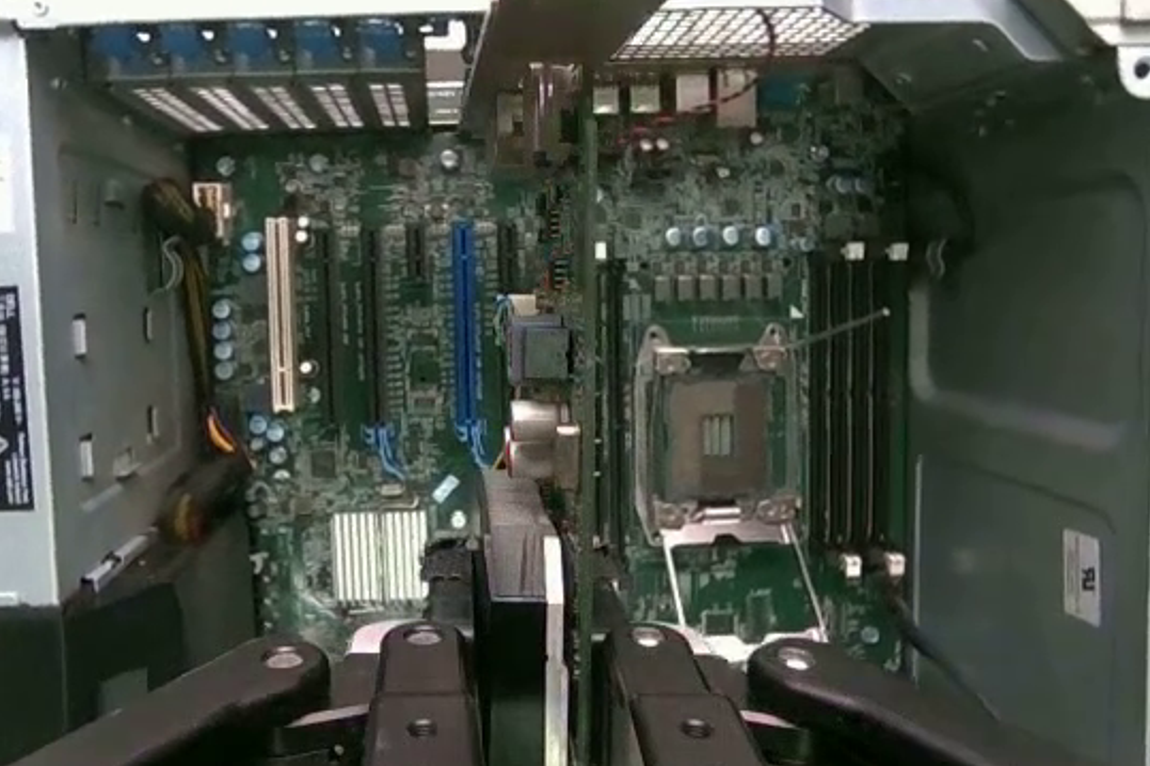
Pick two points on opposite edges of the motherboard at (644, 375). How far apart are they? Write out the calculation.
Real size ≈ 31.8 cm
Opposite edges: (214, 387), (900, 369)
Size in the image = √((900 − 214)² + (387 − 369)²) = 686 px
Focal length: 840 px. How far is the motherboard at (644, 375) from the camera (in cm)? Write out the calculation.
Distance from the camera = focal length × real size / size in the image = 840 × 31.8 / 686 = 38.9 cm
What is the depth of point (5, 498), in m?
0.239
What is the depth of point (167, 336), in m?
0.347
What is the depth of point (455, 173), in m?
0.381
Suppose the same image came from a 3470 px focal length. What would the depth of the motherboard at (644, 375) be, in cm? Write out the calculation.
Distance from the camera = focal length × real size / size in the image = 3470 × 31.8 / 686 = 160.9 cm
